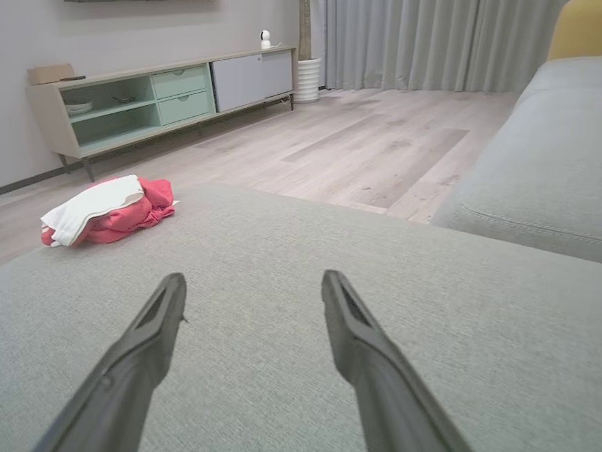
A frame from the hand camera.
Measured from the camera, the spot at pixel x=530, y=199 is 54 centimetres away.
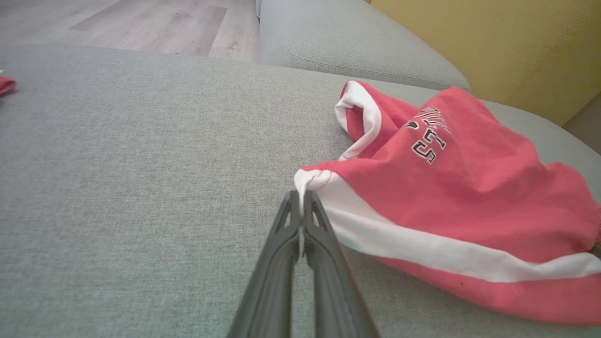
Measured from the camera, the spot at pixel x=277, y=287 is 6 centimetres away.
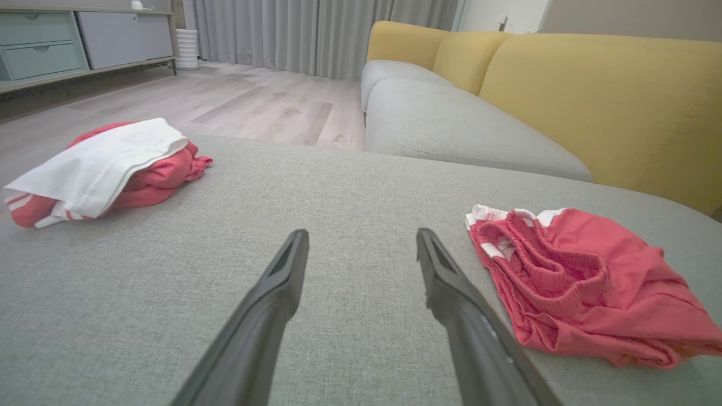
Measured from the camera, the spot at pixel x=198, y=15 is 313 centimetres away.
